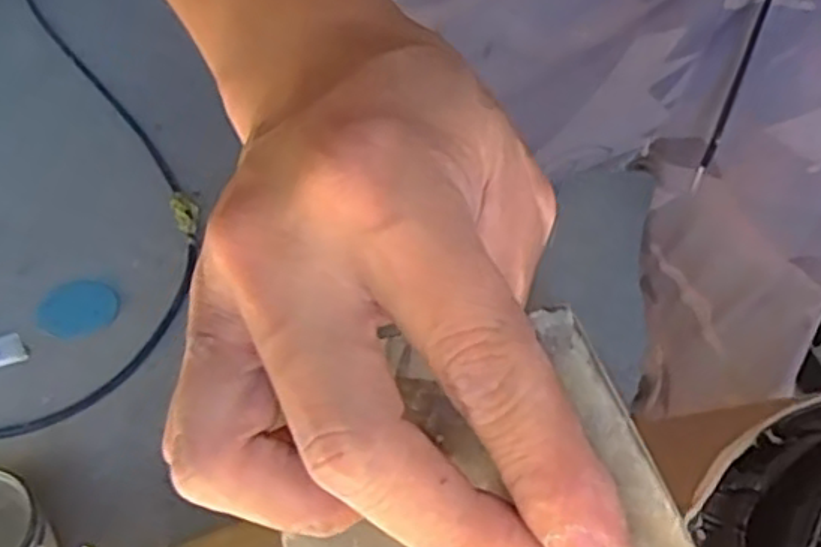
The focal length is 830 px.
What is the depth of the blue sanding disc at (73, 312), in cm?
128.6
